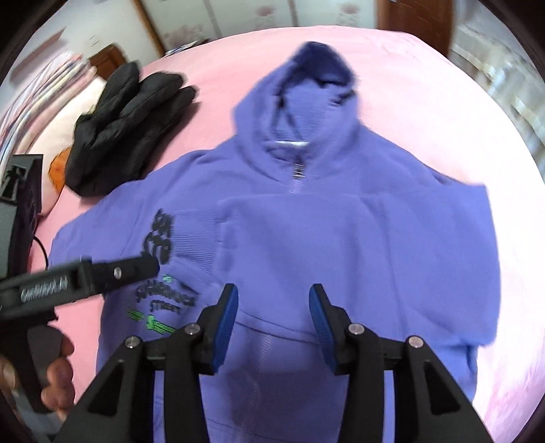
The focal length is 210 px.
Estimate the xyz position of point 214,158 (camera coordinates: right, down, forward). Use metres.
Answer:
(-0.088, -0.110, 0.283)

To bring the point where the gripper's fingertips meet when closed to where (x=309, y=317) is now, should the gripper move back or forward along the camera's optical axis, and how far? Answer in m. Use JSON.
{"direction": "forward", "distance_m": 0.054}

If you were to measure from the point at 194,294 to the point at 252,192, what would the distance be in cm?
13.8

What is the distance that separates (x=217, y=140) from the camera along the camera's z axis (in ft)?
1.07

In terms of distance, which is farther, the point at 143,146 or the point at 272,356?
the point at 143,146

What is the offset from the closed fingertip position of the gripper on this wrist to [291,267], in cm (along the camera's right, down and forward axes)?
(1.6, -0.3, 7.7)

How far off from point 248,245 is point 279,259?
0.04 m

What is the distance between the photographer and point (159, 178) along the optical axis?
0.949 ft

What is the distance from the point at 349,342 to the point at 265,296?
0.446ft

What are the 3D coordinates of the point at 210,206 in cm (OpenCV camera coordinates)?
(-7.9, -3.5, 25.2)

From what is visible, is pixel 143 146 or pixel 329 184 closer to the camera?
pixel 329 184

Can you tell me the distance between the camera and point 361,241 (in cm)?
20.1

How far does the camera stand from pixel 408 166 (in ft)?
0.72

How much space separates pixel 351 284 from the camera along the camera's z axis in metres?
0.19

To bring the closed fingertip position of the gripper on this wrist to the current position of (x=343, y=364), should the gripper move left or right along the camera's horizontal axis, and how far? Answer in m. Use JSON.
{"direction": "right", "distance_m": 0.024}

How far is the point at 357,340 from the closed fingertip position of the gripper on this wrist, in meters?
0.07

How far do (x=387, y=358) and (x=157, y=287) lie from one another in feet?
0.81

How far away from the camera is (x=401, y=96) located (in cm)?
30.2

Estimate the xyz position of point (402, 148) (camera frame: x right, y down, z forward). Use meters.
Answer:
(0.184, -0.122, 0.238)

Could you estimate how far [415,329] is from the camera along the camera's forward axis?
152 millimetres

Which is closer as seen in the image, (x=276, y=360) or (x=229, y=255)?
(x=276, y=360)

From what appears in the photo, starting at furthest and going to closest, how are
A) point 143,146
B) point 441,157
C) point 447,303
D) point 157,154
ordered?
point 157,154 > point 143,146 > point 441,157 > point 447,303

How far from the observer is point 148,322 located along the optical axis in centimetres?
20.3

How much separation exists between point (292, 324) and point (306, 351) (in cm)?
3.0

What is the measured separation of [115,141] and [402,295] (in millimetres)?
434

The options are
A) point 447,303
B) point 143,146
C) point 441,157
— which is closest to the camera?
point 447,303

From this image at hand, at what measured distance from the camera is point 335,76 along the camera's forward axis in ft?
0.95
